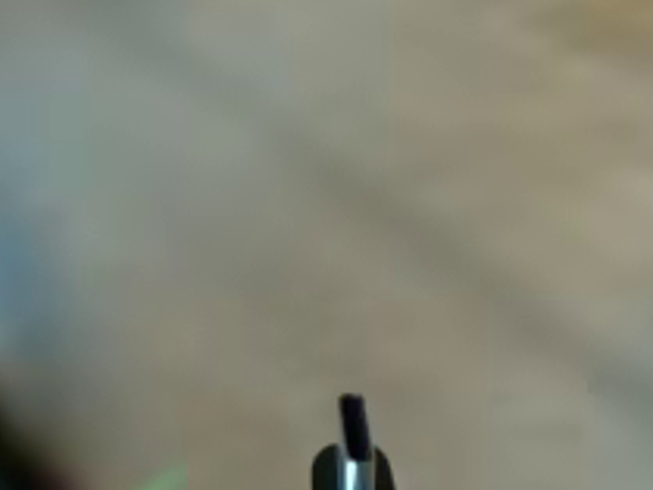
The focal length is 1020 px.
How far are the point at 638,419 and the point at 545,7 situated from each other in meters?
0.062

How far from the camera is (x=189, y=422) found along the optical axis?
1.043 ft

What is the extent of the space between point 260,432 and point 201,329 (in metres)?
0.033

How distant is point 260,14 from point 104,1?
0.250 ft

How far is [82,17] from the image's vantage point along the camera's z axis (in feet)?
0.903

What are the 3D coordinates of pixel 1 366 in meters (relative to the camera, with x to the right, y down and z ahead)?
(-0.168, 0.063, 0.534)

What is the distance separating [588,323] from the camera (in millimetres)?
151

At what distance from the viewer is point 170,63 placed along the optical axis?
0.241 m

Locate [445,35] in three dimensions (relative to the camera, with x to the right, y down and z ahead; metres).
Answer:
(0.019, -0.032, 0.157)

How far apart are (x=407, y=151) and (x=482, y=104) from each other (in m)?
0.023

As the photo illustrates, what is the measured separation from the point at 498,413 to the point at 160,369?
16.4 centimetres

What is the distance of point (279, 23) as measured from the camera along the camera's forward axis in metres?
0.196

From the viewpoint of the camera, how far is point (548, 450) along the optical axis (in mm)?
171

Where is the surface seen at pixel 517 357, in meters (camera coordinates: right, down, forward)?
(0.032, 0.019, 0.169)

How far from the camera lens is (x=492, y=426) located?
0.182m

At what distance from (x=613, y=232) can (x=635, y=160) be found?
12 millimetres

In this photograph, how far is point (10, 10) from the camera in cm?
32.2

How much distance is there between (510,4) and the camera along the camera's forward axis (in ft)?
0.469
